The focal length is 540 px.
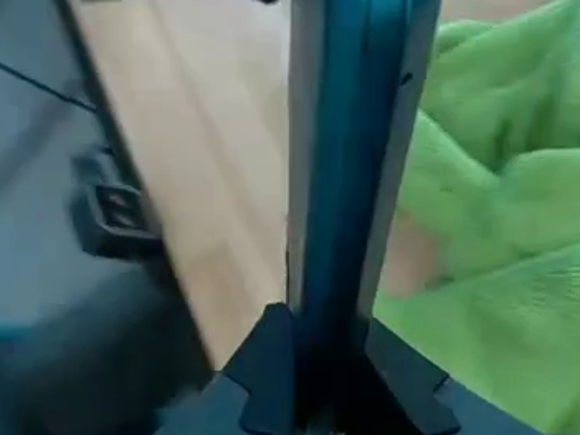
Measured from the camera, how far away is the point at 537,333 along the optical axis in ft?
0.72

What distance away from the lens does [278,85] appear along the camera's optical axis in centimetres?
35.4

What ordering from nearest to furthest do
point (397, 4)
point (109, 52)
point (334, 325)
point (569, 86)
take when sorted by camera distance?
point (397, 4)
point (334, 325)
point (569, 86)
point (109, 52)

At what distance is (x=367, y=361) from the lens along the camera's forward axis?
0.08 meters

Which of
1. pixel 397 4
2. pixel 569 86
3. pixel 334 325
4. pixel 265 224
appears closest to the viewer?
pixel 397 4

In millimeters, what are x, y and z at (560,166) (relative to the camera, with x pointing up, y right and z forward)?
(22, 116, 233)

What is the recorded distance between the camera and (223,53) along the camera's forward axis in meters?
0.39

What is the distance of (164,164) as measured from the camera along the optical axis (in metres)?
0.40

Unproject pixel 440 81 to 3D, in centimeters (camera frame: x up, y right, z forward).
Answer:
(6.8, 7.5, 27.4)

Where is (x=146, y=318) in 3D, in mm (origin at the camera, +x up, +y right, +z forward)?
(-74, -105, 387)

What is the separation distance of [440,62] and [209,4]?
204mm

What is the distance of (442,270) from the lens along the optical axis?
0.26m

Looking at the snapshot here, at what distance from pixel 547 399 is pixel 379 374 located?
0.17 meters

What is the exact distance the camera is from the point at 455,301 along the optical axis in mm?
243

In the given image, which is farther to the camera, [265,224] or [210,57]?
[210,57]

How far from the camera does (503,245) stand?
0.23 meters

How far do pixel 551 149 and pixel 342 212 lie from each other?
212mm

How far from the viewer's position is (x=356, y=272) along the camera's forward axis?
0.221 ft

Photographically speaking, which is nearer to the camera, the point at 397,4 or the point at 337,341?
the point at 397,4

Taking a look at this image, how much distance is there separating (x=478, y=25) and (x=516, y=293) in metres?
0.14

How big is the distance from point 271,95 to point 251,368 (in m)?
0.30

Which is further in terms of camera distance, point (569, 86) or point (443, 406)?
point (569, 86)

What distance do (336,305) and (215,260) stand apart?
0.952 ft
